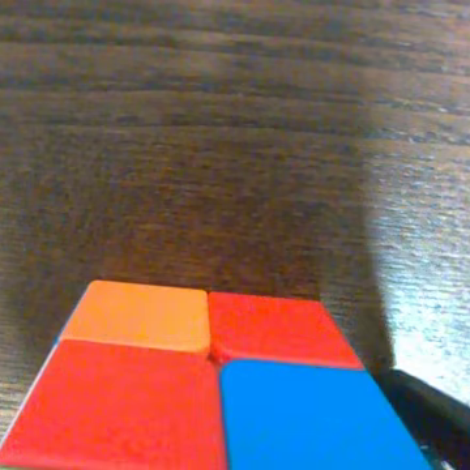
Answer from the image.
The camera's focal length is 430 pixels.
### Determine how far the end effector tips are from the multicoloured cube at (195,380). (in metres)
0.036 m

